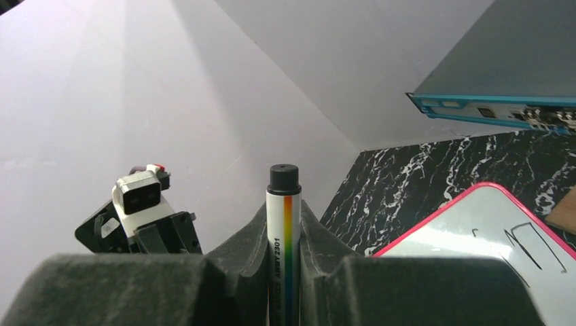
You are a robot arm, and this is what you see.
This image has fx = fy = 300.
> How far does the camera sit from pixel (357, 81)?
About 79.0 cm.
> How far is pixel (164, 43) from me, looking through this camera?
About 79.4 cm.
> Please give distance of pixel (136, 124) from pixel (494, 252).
About 78.8 cm.
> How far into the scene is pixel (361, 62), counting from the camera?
About 72.5 cm.
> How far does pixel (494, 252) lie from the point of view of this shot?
About 34.6 cm.
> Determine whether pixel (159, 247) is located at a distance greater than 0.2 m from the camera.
Yes.
